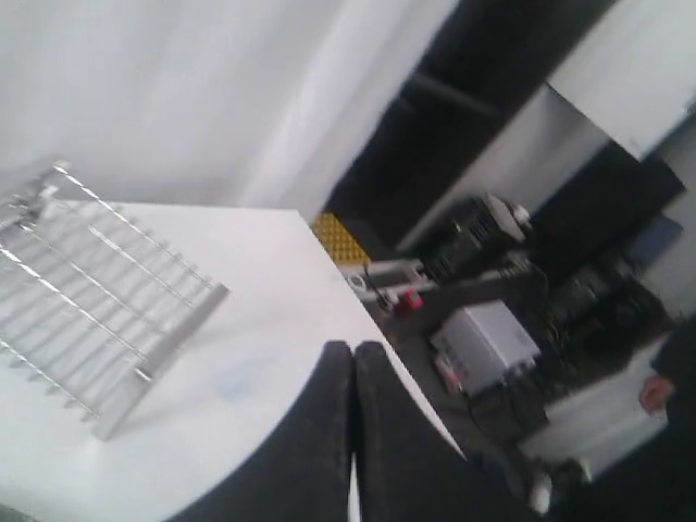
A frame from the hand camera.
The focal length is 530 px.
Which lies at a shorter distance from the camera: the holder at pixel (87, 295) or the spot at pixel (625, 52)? holder at pixel (87, 295)
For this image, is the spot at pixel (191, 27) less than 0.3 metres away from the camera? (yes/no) no
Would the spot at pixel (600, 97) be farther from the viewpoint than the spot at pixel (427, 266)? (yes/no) no
